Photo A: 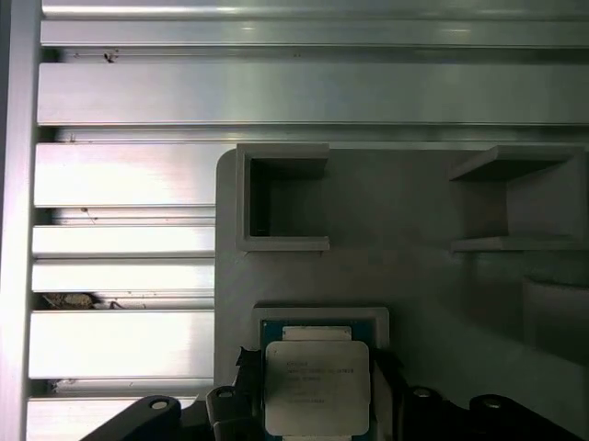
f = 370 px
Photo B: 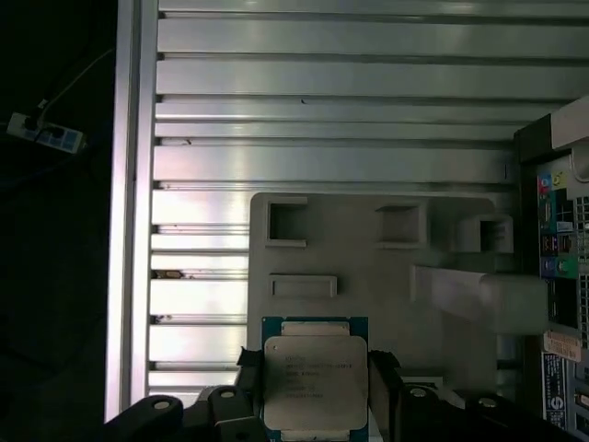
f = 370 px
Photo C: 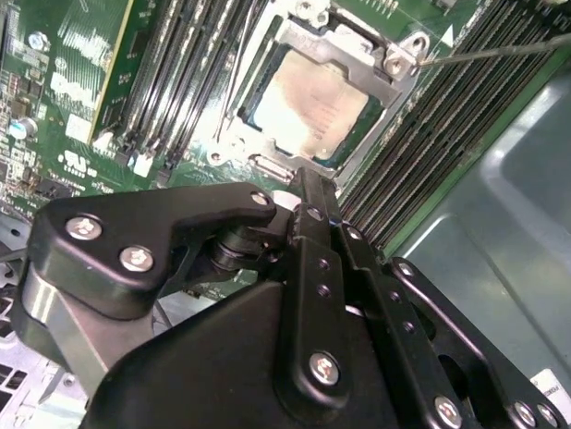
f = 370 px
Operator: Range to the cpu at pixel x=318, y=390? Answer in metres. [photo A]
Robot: 0.15
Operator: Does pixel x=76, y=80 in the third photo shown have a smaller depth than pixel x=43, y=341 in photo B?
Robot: yes
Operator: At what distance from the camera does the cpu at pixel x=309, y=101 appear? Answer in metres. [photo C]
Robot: 0.17
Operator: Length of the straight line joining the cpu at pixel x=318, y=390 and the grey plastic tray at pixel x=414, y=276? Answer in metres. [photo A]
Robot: 0.07
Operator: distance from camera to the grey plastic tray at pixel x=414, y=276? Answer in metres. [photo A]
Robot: 0.17
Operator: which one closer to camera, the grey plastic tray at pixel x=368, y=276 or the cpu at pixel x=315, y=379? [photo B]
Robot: cpu
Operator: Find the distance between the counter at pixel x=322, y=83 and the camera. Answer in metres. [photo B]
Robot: 0.33
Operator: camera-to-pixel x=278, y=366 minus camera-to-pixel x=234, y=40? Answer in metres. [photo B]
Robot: -0.18
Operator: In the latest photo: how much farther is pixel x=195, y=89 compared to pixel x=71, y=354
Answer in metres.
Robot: 0.10
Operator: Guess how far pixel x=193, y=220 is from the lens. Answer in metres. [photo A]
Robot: 0.17
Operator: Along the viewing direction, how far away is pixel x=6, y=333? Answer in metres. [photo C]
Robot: 0.23
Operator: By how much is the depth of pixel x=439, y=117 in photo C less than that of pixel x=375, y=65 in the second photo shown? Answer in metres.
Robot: 0.16
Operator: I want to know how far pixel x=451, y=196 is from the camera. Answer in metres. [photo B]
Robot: 0.32
